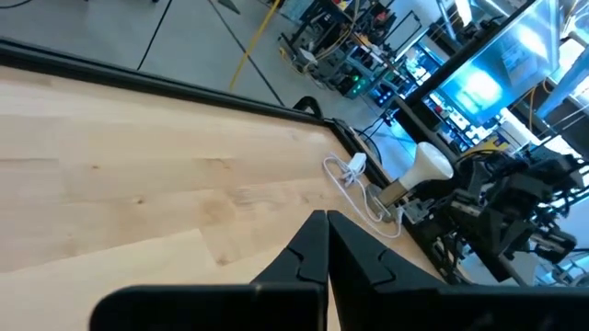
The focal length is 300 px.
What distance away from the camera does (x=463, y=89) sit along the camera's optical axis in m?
1.114

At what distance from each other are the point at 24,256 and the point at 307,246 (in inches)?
8.81

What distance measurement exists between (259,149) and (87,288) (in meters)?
0.320

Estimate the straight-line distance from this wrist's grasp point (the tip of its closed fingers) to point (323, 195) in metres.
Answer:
0.431

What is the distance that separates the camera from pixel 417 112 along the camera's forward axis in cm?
115.7

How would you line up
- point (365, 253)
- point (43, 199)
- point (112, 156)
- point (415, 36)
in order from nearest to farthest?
point (365, 253), point (43, 199), point (112, 156), point (415, 36)

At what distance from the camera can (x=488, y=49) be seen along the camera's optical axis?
975 millimetres

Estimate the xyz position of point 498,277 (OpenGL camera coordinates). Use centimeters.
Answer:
(63.2, -34.2, -92.4)

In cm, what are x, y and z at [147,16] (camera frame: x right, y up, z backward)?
(-116.9, 119.4, -231.1)

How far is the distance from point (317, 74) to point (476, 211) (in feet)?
13.609

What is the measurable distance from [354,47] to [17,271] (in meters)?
4.477

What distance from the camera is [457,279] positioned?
0.660 m

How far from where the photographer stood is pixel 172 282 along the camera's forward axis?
0.828ft

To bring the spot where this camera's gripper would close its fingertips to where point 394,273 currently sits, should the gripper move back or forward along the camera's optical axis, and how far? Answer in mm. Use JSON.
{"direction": "back", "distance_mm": 47}

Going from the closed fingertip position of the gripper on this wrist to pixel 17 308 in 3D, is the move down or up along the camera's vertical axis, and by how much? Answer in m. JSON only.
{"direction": "down", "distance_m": 0.066}

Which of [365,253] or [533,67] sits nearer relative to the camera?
[365,253]

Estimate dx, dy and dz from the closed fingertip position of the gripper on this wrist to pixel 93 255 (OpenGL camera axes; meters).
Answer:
(-0.165, -0.047, -0.115)

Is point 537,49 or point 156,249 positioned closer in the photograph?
point 156,249

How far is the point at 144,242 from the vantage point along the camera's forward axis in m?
0.259

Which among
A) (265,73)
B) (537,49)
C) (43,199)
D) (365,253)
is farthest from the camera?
(265,73)

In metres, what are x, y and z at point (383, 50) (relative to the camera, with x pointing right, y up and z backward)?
(1.211, 1.658, -4.158)

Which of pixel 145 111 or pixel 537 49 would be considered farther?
pixel 537 49

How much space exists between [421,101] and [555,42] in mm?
565

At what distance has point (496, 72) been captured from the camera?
1.117 metres

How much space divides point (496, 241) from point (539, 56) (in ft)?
3.613

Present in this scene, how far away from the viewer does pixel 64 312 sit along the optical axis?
192mm

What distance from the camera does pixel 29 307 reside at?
18.2 centimetres
